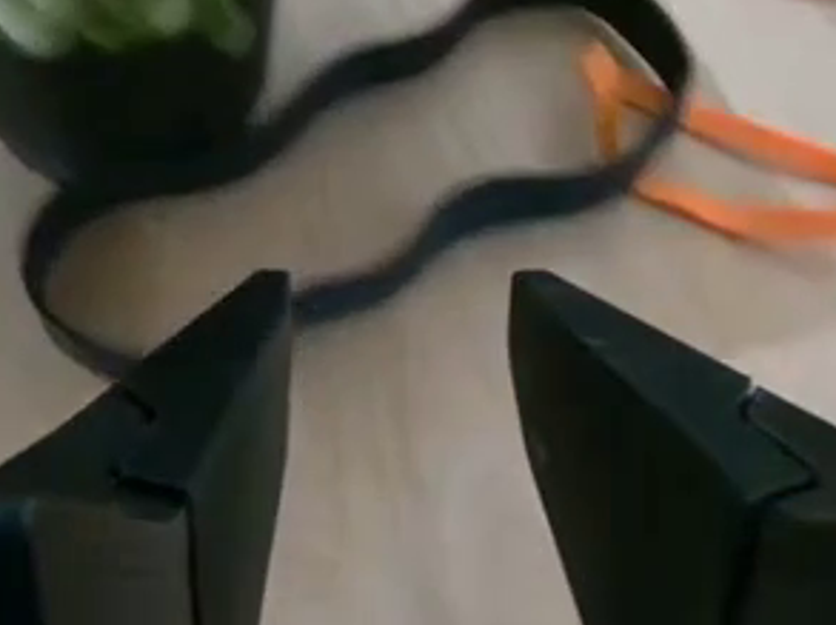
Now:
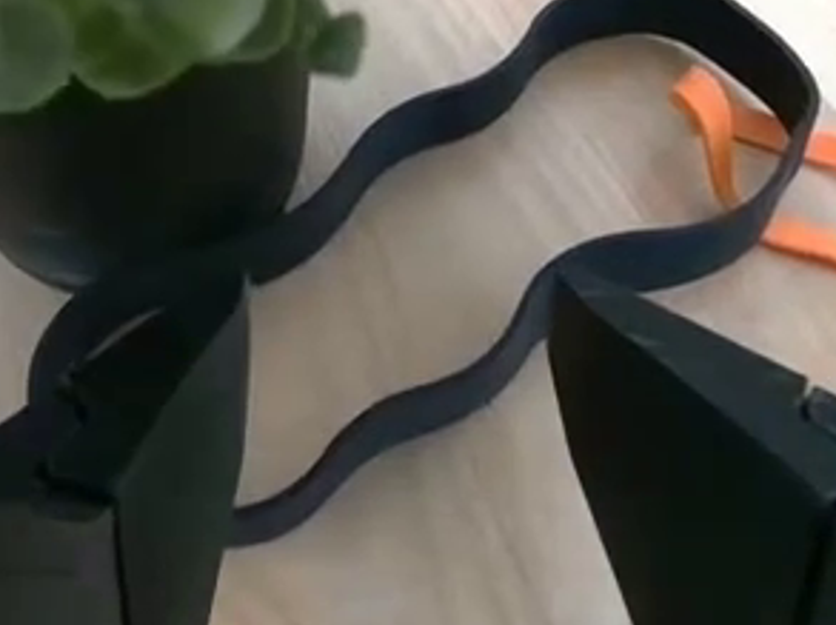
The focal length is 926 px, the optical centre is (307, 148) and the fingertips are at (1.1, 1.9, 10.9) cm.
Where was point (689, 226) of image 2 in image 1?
[573, 172]
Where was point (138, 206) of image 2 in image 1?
[121, 113]
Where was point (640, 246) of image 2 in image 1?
[536, 187]
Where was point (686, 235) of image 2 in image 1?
[570, 180]
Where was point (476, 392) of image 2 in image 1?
[384, 290]
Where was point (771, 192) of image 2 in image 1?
[646, 151]
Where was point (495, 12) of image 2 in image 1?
out of view
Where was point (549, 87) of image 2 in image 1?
[479, 42]
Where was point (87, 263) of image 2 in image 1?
[77, 165]
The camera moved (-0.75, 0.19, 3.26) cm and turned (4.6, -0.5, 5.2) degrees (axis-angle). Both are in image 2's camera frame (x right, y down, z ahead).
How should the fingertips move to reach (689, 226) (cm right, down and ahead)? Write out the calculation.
Same point in image 1: (573, 172)
Lens distortion: small
Corrected for the turn = (573, 172) rotated by (-4.6, 0.5, -5.2) degrees = (587, 222)
Parallax in x = 587 - 689 = -102 px
Pixels from centre = 587 - 307 = 280 px
Depth = (focal length * move right - pixels from centre * move ahead) / parallax = (926 * (-0.75) - 280 * 3.26) / (-102) = (-694.5 - 912.8) / (-102) = -1607.3 / (-102) = 15.8 cm
Right of the camera = (x - centre x) * depth / focal length = (689 - 307) * 15.8 / 926 = 6.5 cm
Down from the camera = (y - centre y) * depth / focal length = (226 - 148) * 15.8 / 926 = 1.3 cm
From the fingertips = (right, down, depth) - fingertips = (6.5, 1.3, 15.8) - (1.1, 1.9, 10.9) = (5.4, -0.6, 4.9) cm
Would closing now pinch that exact spot? no
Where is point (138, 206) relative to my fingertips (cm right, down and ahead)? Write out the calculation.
Same point in image 1: (121, 113)
Lens distortion: small
Corrected for the turn = (121, 113) rotated by (-4.6, 0.5, -5.2) degrees = (130, 204)
Parallax in x = 130 - 138 = -8 px, too small to triangulate
Depth ~ 14.2 cm
Right of the camera = (x - centre x) * depth / focal length = (138 - 307) * 14.2 / 926 = -2.6 cm
Down from the camera = (y - centre y) * depth / focal length = (206 - 148) * 14.2 / 926 = 0.9 cm
From the fingertips = (right, down, depth) - fingertips = (-2.6, 0.9, 14.2) - (1.1, 1.9, 10.9) = (-3.7, -1.0, 3.3) cm
Would closing now pinch that exact spot? no
